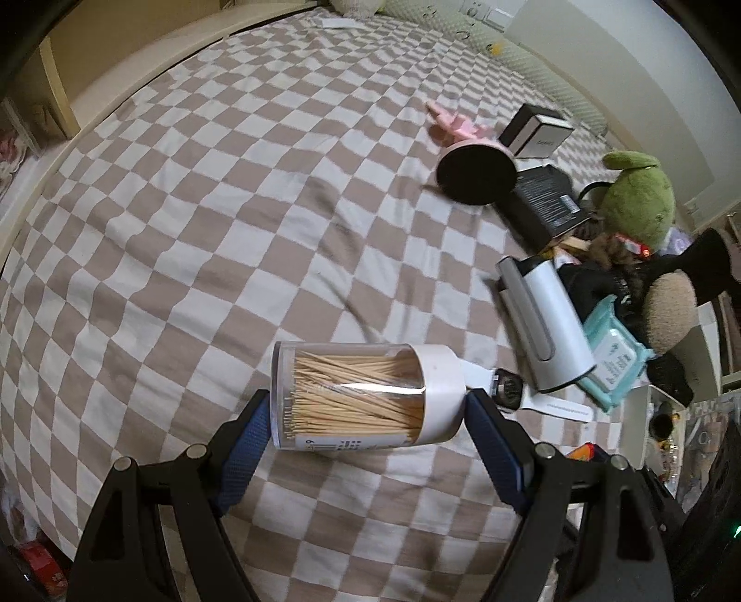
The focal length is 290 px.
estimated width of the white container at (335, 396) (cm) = 4
